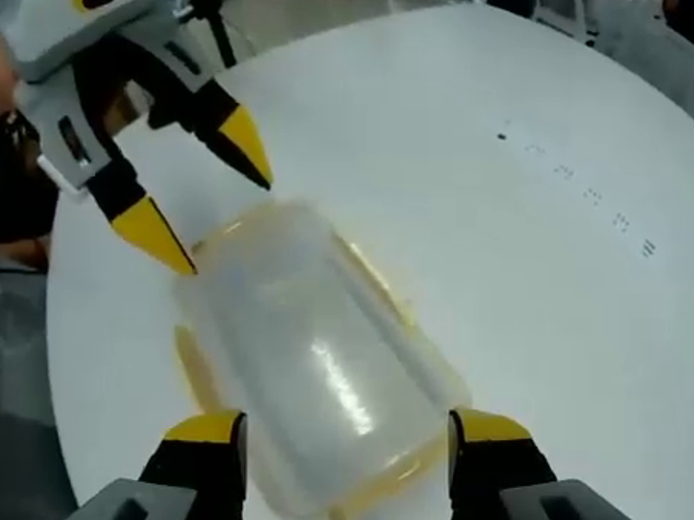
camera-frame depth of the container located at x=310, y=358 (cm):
22.4
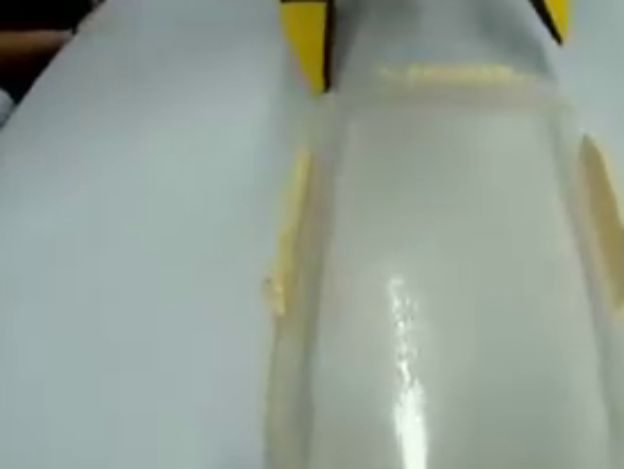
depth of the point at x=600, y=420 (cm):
11.4
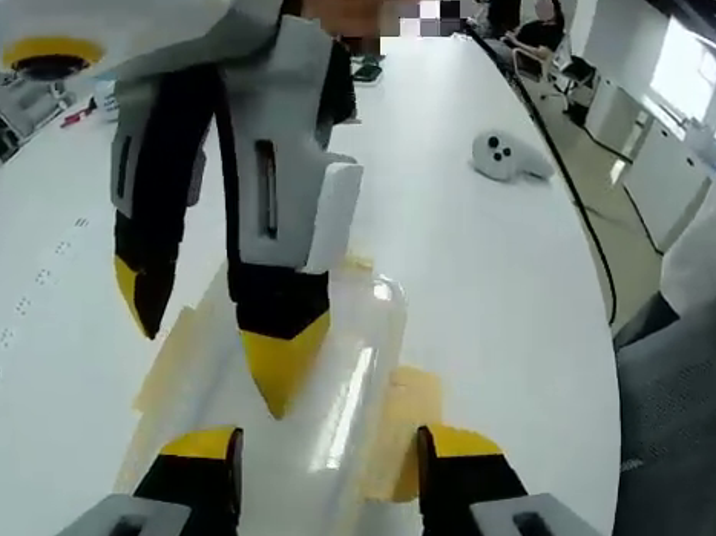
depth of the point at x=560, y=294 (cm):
27.5
